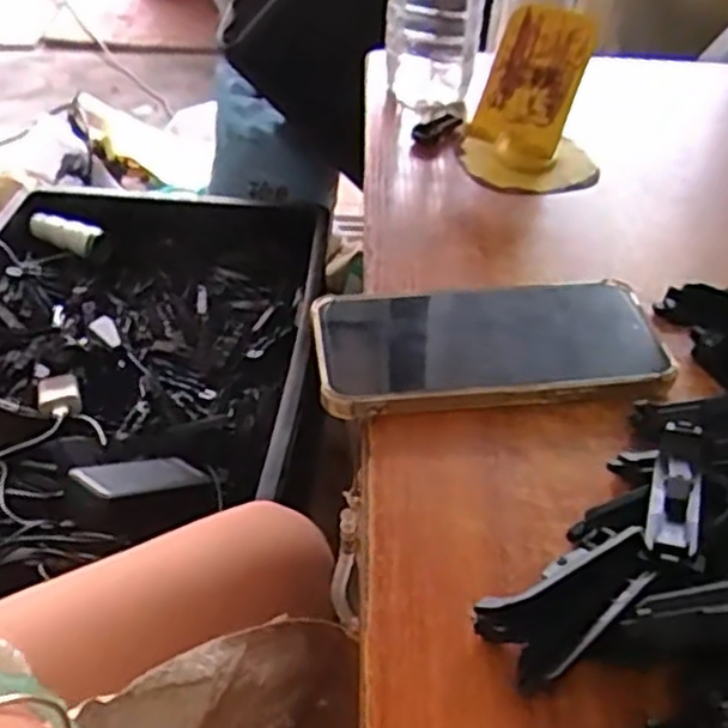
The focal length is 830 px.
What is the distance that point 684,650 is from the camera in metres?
0.267

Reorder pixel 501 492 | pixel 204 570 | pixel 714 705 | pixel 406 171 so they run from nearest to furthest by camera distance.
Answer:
pixel 714 705, pixel 501 492, pixel 204 570, pixel 406 171

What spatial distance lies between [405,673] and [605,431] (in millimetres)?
156

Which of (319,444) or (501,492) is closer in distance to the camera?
(501,492)

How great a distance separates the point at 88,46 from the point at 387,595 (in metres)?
2.391

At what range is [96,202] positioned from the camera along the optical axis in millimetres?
1129

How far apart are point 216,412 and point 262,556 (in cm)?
42.1

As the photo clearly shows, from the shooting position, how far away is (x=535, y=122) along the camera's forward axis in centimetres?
53.8

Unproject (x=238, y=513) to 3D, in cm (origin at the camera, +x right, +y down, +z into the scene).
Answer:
(-7.2, 8.5, 47.2)

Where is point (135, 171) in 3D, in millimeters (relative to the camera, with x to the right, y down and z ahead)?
(-367, -308, 1359)

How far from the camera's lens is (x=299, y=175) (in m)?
1.134

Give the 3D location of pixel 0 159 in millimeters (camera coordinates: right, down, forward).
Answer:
(-576, -323, 1340)

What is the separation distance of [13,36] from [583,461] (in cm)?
262.4

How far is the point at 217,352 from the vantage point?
945 millimetres

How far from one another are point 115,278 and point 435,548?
31.88 inches

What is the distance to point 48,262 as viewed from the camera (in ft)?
3.462

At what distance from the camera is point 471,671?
0.286 meters

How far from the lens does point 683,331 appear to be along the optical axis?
43.5 cm

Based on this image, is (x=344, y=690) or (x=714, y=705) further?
(x=344, y=690)

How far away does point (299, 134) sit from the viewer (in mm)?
1102

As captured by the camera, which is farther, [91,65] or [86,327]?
[91,65]

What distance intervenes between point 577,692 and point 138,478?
0.528m

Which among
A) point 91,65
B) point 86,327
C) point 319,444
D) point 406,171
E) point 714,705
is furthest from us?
point 91,65
